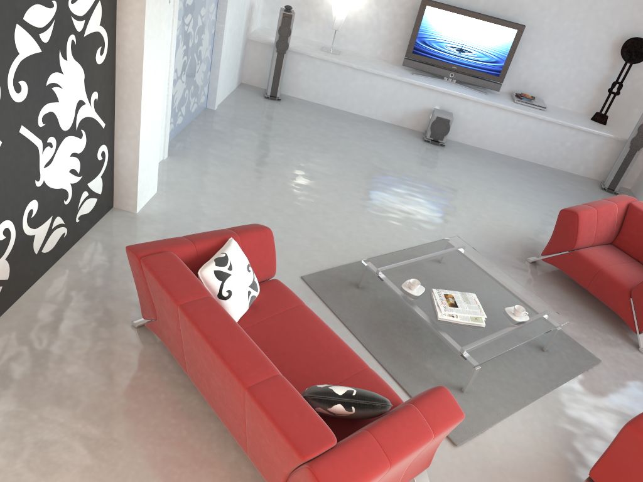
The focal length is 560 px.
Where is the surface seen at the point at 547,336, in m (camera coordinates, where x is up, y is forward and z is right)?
(-0.75, 4.39, 1.78)

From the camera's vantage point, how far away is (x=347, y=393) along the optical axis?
8.27 ft

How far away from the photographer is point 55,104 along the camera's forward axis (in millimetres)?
3318

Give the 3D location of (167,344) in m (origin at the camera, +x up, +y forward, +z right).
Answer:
(-0.59, 3.18, -0.88)

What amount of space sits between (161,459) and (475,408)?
6.42 ft

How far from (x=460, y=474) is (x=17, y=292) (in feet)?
9.46

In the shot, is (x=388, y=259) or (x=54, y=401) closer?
(x=54, y=401)

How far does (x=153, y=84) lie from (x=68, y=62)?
0.89m

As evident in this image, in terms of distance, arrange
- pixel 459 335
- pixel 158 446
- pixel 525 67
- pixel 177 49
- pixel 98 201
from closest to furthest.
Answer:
pixel 158 446, pixel 459 335, pixel 98 201, pixel 177 49, pixel 525 67

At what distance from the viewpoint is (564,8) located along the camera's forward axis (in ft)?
23.3

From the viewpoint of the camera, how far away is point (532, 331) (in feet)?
12.9

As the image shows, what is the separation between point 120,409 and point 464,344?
2128mm

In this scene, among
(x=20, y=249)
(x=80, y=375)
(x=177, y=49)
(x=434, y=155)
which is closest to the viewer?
(x=80, y=375)

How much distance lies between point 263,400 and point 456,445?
1.51 metres

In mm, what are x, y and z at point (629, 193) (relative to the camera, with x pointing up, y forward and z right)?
(631, 7411, 4099)

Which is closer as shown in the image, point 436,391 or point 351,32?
point 436,391

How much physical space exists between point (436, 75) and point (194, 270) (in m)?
5.57

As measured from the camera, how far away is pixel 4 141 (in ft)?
9.65

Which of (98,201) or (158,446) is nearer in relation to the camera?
(158,446)

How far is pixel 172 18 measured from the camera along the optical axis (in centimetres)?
469

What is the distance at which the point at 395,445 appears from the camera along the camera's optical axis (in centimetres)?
237

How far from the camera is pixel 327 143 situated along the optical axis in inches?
260

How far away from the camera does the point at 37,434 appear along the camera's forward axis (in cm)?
279
